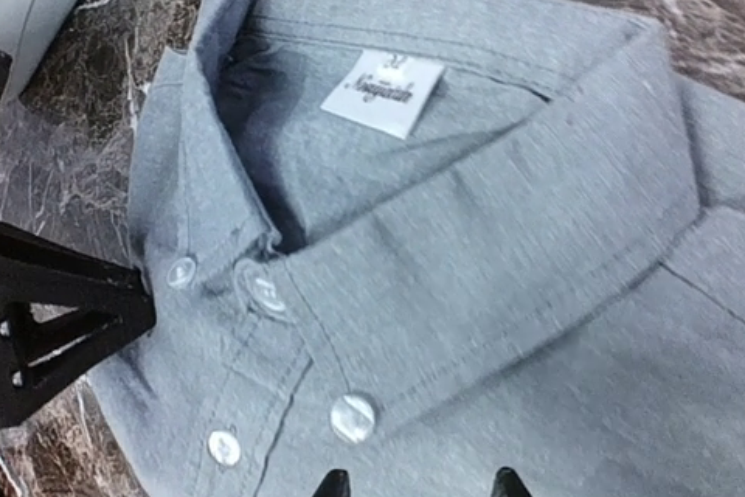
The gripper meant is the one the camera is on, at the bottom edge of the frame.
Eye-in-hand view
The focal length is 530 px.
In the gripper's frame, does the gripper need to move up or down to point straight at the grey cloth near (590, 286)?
For pointing at the grey cloth near (590, 286), the required vertical shift in gripper coordinates is up.

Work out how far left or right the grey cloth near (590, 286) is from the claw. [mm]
Measured left/right from the fingertips, the grey cloth near (590, 286) sits 36mm to the right.

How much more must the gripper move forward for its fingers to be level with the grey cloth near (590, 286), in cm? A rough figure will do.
The axial distance from the jaws to the grey cloth near (590, 286) is 3cm.

